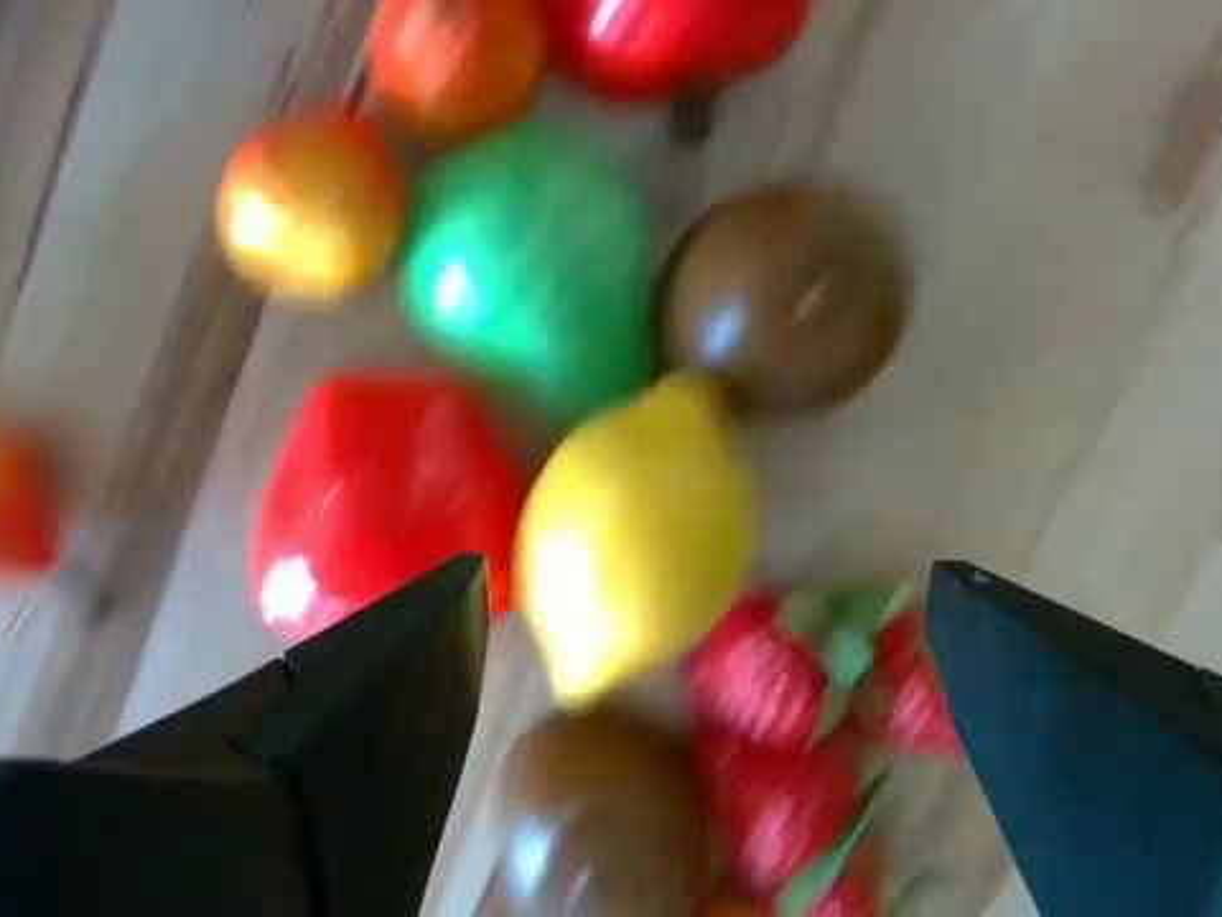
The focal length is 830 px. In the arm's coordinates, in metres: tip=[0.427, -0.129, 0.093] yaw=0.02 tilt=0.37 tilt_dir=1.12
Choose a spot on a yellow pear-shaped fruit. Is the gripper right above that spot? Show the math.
Yellow pear-shaped fruit: pixel (642, 510)
Spot straight below the gripper: (654, 568)
Offset right in the image ~ -0.002 m
Offset up in the image ~ 0.010 m
Image right, in the arm's axes = (cos(yaw), sin(yaw)) = (cos(0.02), sin(0.02)) = (1.000, 0.020)
Image up, in the arm's axes = (-sin(yaw), cos(yaw)) = (-0.020, 1.000)
Move = offset right * image right + offset up * image up = -0.002 * (1.000, 0.020) + 0.010 * (-0.020, 1.000) = (-0.002, 0.010) m
Target = tip + move = (0.427, -0.129) + (-0.002, 0.010) = (0.425, -0.119) m
Length of the move = sqrt((-0.002)**2 + 0.010**2) = 0.010 m
Lined up (within 0.02 m)? 0.010 < 0.02, so yes
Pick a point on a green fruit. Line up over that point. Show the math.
Green fruit: pixel (530, 233)
Spot straight below the gripper: (654, 568)
Offset right in the image ~ -0.022 m
Offset up in the image ~ 0.060 m
Image right, in the arm's axes = (cos(yaw), sin(yaw)) = (cos(0.02), sin(0.02)) = (1.000, 0.020)
Image up, in the arm's axes = (-sin(yaw), cos(yaw)) = (-0.020, 1.000)
Move = offset right * image right + offset up * image up = -0.022 * (1.000, 0.020) + 0.060 * (-0.020, 1.000) = (-0.023, 0.060) m
Target = tip + move = (0.427, -0.129) + (-0.023, 0.060) = (0.404, -0.069) m
Length of the move = sqrt((-0.023)**2 + 0.060**2) = 0.064 m
Lined up already (within 0.02 m)? 0.064 >= 0.02, so no
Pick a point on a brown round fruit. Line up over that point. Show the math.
Brown round fruit: pixel (785, 281)
Spot straight below the gripper: (654, 568)
Offset right in the image ~ 0.024 m
Offset up in the image ~ 0.052 m
Image right, in the arm's axes = (cos(yaw), sin(yaw)) = (cos(0.02), sin(0.02)) = (1.000, 0.020)
Image up, in the arm's axes = (-sin(yaw), cos(yaw)) = (-0.020, 1.000)
Move = offset right * image right + offset up * image up = 0.024 * (1.000, 0.020) + 0.052 * (-0.020, 1.000) = (0.023, 0.052) m
Target = tip + move = (0.427, -0.129) + (0.023, 0.052) = (0.450, -0.077) m
Length of the move = sqrt(0.023**2 + 0.052**2) = 0.057 m
Lined up already (within 0.02 m)? 0.057 >= 0.02, so no
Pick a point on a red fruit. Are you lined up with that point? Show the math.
Red fruit: pixel (647, 49)
Spot straight below the gripper: (654, 568)
Offset right in the image ~ 0.000 m
Offset up in the image ~ 0.094 m
Image right, in the arm's axes = (cos(yaw), sin(yaw)) = (cos(0.02), sin(0.02)) = (1.000, 0.020)
Image up, in the arm's axes = (-sin(yaw), cos(yaw)) = (-0.020, 1.000)
Move = offset right * image right + offset up * image up = 0.000 * (1.000, 0.020) + 0.094 * (-0.020, 1.000) = (-0.002, 0.094) m
Target = tip + move = (0.427, -0.129) + (-0.002, 0.094) = (0.425, -0.035) m
Length of the move = sqrt((-0.002)**2 + 0.094**2) = 0.094 m
Lined up (within 0.02 m)? 0.094 >= 0.02, so no
